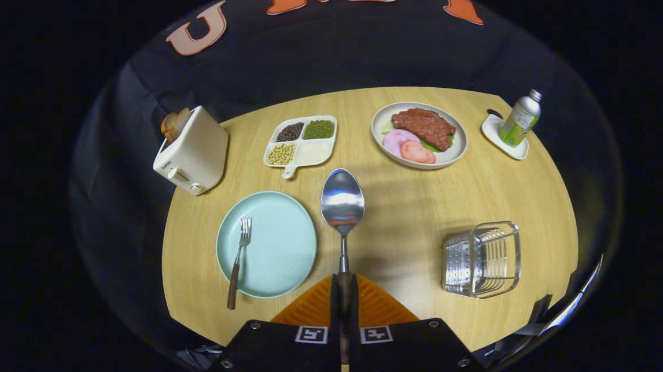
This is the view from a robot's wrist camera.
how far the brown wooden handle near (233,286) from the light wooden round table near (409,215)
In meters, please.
~0.325 meters
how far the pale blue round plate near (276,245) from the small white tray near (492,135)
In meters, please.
~0.555 meters
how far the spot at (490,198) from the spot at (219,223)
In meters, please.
~0.566 meters
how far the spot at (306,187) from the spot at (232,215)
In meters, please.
~0.166 meters
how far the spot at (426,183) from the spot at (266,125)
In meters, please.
~0.472 meters
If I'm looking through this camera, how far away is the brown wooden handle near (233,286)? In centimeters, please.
Close to 24.0 centimeters.
